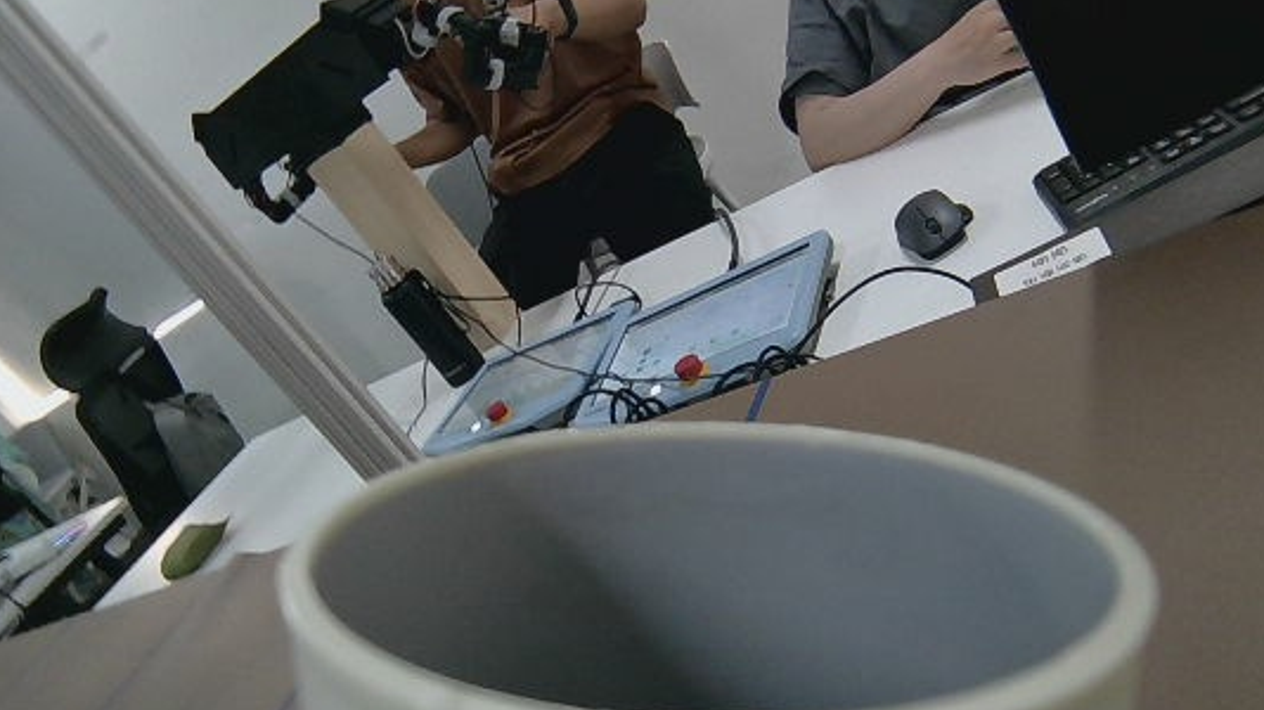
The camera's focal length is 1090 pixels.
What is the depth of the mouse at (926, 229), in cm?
104.0
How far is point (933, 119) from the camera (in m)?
1.386
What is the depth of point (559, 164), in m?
2.000
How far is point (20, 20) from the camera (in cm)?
88.3
